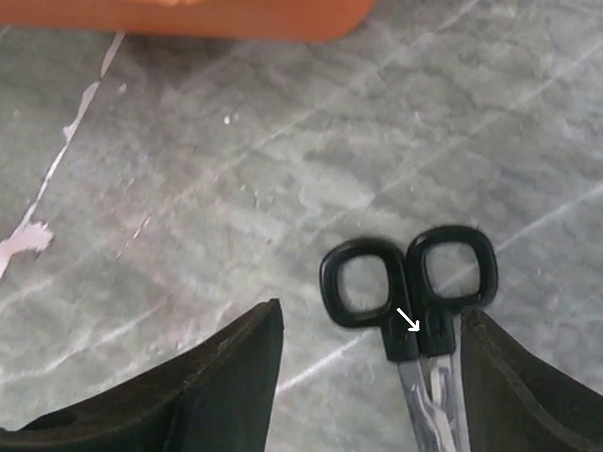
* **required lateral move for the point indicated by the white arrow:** right
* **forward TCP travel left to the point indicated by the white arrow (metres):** 0.03
